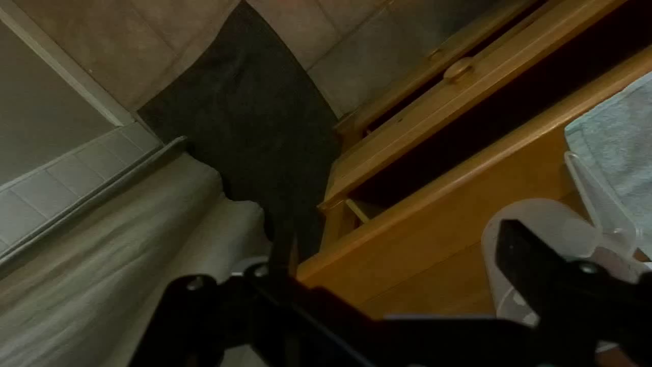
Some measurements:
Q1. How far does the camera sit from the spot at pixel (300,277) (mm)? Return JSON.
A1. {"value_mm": 520}

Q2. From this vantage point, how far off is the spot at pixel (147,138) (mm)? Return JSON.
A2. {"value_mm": 1360}

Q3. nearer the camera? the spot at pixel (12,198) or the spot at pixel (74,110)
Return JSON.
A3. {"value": "spot at pixel (12,198)"}

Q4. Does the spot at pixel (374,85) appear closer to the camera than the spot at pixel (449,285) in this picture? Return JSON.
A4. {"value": false}

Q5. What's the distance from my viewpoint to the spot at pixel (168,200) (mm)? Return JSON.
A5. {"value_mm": 1152}

